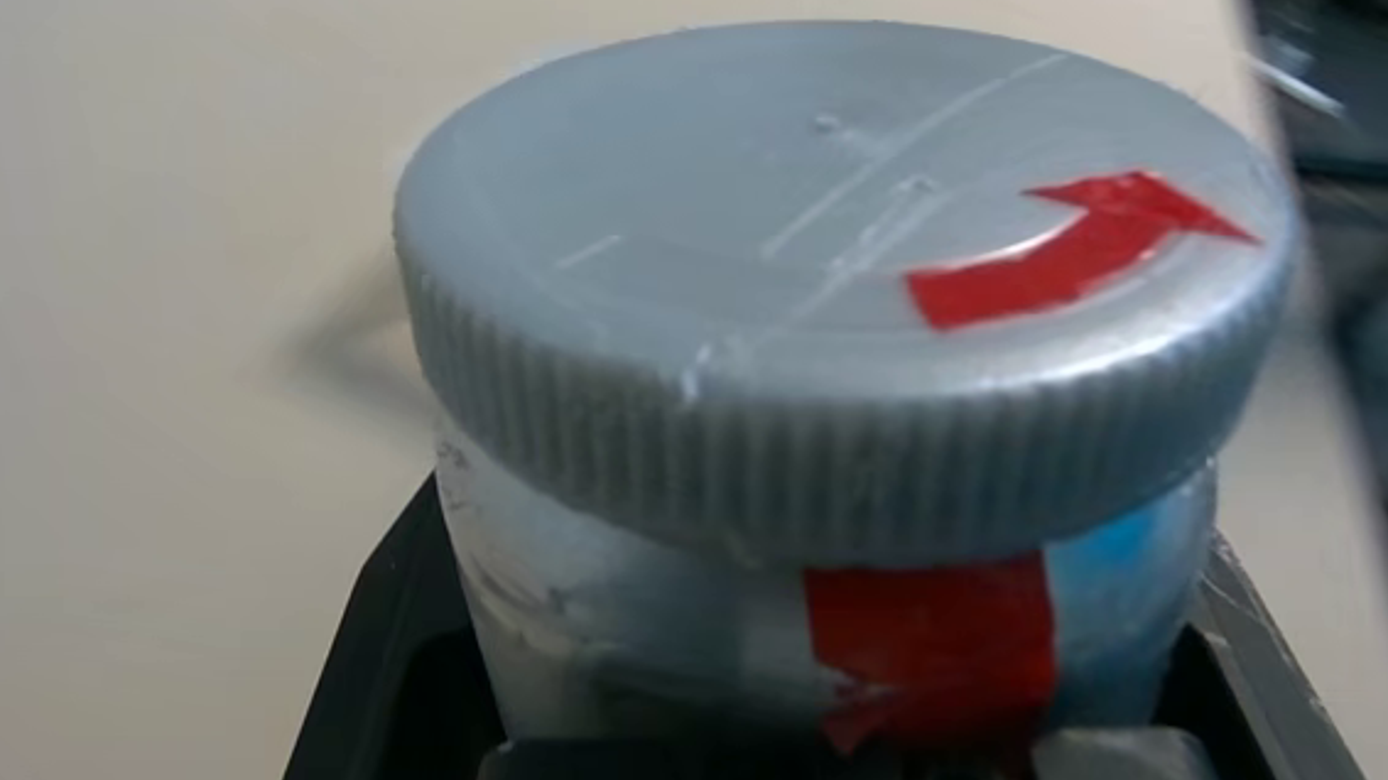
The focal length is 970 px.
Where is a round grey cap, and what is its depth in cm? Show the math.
Location: (825, 293)
Endpoints: (408, 294), (1281, 294)
Size in the image = 1281 − 408 = 873 px
Physical size ≈ 5.5 cm
Depth = focal length × physical size ÷ size in the image = 970 × 5.5 ÷ 873 = 6.1 cm
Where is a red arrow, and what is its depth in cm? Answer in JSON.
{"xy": [1134, 207], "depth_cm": 6.6}
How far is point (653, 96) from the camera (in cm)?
8.0
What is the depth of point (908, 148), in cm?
7.3
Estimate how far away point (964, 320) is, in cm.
5.5
